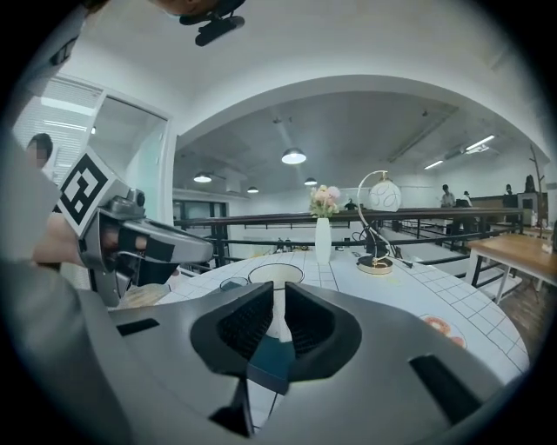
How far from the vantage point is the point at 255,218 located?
3.511 ft

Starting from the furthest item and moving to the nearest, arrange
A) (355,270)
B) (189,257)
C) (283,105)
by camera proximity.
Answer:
(283,105), (355,270), (189,257)

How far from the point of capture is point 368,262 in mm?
477

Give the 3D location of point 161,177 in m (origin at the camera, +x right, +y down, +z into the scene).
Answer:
(-1.372, -0.504, 1.202)

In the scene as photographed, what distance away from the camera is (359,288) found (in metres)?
0.345

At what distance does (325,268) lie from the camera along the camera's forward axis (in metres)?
0.508

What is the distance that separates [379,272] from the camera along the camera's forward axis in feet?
1.312

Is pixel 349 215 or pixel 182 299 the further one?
pixel 349 215

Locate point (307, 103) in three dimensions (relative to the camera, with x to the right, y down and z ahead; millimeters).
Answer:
(571, -2305, 2061)

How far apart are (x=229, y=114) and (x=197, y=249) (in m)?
1.614

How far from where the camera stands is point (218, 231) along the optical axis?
1250mm

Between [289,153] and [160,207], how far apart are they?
88.67 inches

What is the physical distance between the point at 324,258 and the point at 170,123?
223.5 centimetres

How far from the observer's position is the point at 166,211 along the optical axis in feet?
4.206

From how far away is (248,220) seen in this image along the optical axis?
109.4 centimetres

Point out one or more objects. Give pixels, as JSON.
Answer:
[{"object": "cup", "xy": [277, 275]}, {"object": "tray", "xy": [270, 364]}]

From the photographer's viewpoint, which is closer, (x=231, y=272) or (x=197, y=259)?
(x=197, y=259)

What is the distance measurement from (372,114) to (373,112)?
53 millimetres
